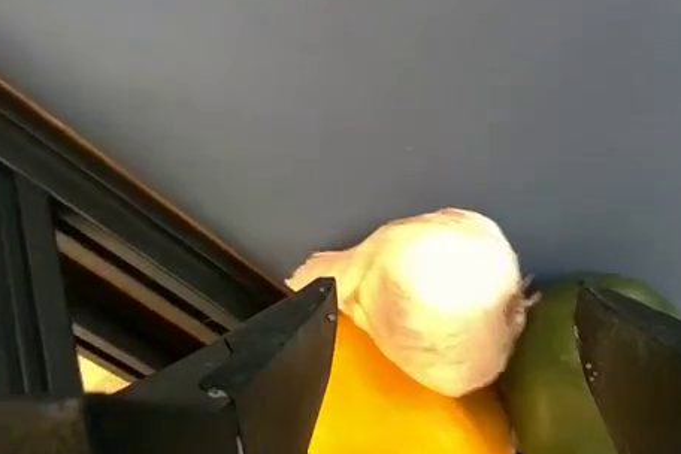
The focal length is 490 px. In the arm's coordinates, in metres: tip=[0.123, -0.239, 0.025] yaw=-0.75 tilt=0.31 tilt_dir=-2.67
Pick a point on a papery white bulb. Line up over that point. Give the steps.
Papery white bulb: at (427, 297)
Going straight down, the gripper lands at: (441, 283)
Gap right in the picture ≈ -0.003 m
Gap up in the picture ≈ -0.003 m
Picture right, in the arm's axes = (cos(yaw), sin(yaw)) = (cos(-0.75), sin(-0.75)) = (0.732, -0.682)
Picture up, in the arm's axes = (-sin(yaw), cos(yaw)) = (0.682, 0.732)
Move = gap right × picture right + gap up × picture up = -0.003 × (0.732, -0.682) + (-0.003) × (0.682, 0.732) = (-0.004, 0.000) m
Goal = tip + move = (0.123, -0.239) + (-0.004, 0.000) = (0.119, -0.239) m
Length of the move = √((-0.004)² + 0.000²) = 0.004 m
Lined up already (within 0.02 m)? 0.004 < 0.02, so yes
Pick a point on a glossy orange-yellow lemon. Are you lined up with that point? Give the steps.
Glossy orange-yellow lemon: at (399, 412)
Going straight down, the gripper lands at: (441, 283)
Gap right in the picture ≈ -0.009 m
Gap up in the picture ≈ -0.034 m
Picture right, in the arm's axes = (cos(yaw), sin(yaw)) = (cos(-0.75), sin(-0.75)) = (0.732, -0.682)
Picture up, in the arm's axes = (-sin(yaw), cos(yaw)) = (0.682, 0.732)
Move = gap right × picture right + gap up × picture up = -0.009 × (0.732, -0.682) + (-0.034) × (0.682, 0.732) = (-0.030, -0.019) m
Goal = tip + move = (0.123, -0.239) + (-0.030, -0.019) = (0.093, -0.258) m
Length of the move = √((-0.030)² + (-0.019)²) = 0.036 m
Lined up (within 0.02 m)? 0.036 ≥ 0.02, so no
